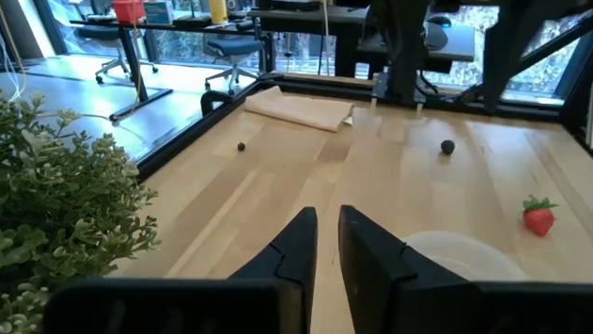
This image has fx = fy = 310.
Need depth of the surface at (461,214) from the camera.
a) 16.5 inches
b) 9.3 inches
a) 16.5 inches
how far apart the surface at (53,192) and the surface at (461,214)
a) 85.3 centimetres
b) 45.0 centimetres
b) 45.0 centimetres
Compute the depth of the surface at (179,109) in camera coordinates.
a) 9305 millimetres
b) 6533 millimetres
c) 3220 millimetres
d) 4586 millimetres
c) 3220 millimetres
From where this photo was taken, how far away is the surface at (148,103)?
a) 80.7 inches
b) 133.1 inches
b) 133.1 inches
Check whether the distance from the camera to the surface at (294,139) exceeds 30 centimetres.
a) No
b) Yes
b) Yes
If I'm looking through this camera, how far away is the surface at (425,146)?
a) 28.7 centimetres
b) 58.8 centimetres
b) 58.8 centimetres
